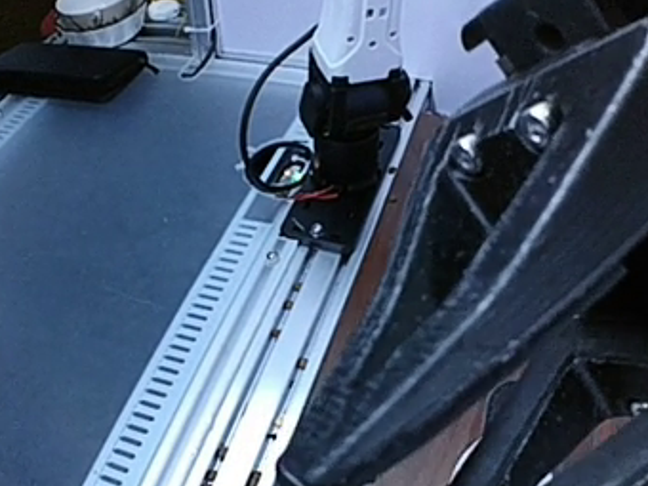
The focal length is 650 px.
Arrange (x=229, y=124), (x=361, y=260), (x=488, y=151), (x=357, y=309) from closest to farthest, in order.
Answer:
1. (x=488, y=151)
2. (x=357, y=309)
3. (x=361, y=260)
4. (x=229, y=124)

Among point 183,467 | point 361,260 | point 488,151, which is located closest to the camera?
point 488,151

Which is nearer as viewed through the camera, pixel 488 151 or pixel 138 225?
pixel 488 151

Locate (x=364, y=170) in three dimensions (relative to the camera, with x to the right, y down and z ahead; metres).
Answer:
(0.038, -0.068, 0.608)

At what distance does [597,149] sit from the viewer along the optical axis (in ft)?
0.259

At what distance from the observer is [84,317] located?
20.57 inches

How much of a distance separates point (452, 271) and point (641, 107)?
47 mm

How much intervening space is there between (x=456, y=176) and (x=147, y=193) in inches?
21.91

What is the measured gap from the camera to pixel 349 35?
478 mm

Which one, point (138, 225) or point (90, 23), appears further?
point (90, 23)

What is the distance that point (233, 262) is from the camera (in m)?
0.565

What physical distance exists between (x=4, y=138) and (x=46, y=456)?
0.451m

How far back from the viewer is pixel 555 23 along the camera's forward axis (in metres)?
0.114

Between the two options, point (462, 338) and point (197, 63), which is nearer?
point (462, 338)

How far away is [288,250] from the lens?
574 mm

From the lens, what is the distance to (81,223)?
0.607 m

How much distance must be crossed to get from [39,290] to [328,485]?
526 mm

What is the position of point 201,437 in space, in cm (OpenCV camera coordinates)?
(-8.8, 13.7, 44.1)

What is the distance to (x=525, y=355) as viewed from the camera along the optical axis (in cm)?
8.3

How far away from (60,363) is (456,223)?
452mm

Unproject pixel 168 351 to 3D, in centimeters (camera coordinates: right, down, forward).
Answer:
(-12.3, 8.4, 49.6)

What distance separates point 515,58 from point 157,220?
0.518 m

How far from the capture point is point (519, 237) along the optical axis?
8.4 centimetres
